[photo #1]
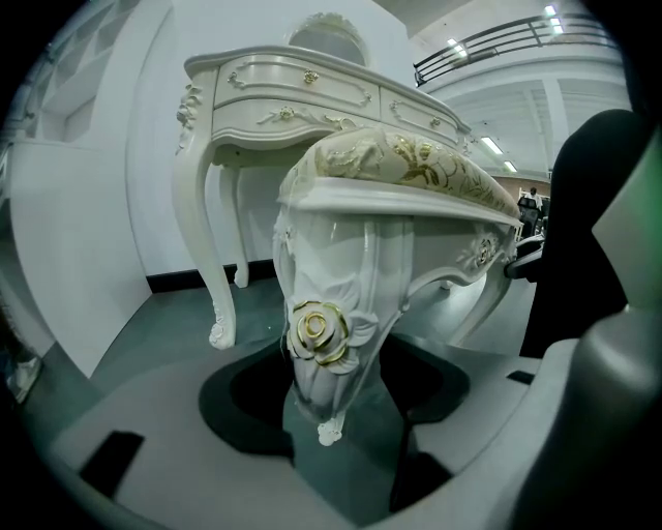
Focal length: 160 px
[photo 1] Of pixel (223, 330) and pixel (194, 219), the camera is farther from pixel (223, 330).
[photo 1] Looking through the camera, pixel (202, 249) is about 24 cm away.
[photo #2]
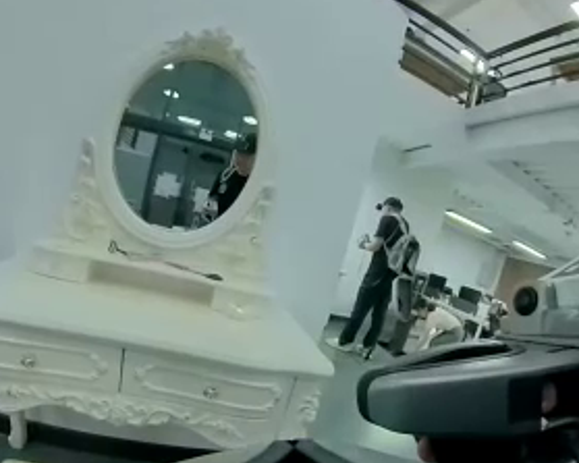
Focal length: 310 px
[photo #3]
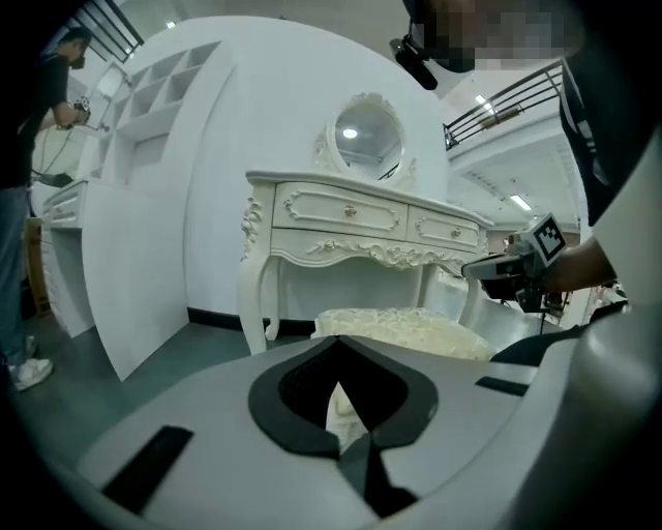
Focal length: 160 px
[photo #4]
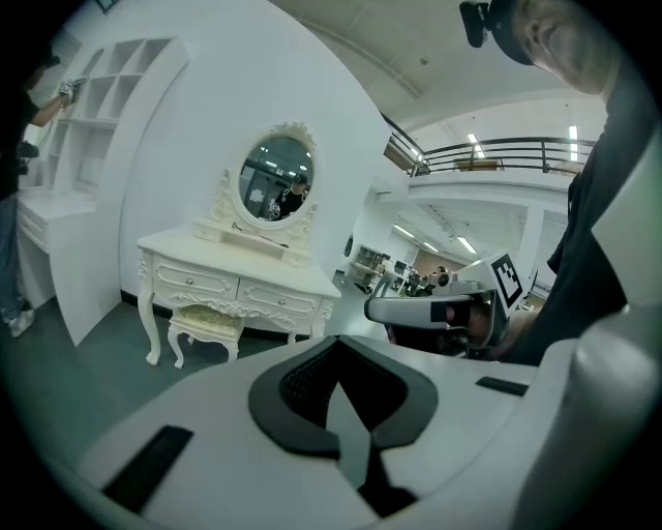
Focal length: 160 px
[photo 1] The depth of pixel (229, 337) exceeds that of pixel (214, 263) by 5 cm.
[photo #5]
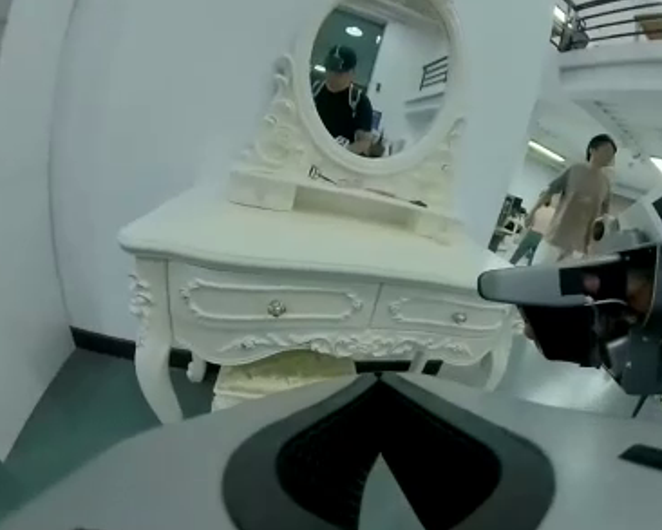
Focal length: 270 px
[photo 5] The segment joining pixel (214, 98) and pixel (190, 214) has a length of 38 cm.
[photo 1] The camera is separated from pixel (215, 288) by 28 cm.
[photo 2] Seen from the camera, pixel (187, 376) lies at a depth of 58 cm.
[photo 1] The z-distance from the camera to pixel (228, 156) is 30 cm.
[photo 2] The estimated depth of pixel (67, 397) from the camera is 45 cm.
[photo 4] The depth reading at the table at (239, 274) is 60 cm.
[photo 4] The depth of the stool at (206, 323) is 62 cm.
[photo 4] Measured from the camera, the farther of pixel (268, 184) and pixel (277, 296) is pixel (268, 184).
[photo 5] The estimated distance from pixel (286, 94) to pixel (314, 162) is 21 cm.
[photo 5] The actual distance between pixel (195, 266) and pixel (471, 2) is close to 113 cm.
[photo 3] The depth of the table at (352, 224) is 32 cm.
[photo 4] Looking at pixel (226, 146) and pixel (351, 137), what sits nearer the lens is pixel (226, 146).
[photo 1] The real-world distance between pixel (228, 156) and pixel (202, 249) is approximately 25 cm.
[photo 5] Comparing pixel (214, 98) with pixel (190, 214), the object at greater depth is pixel (214, 98).
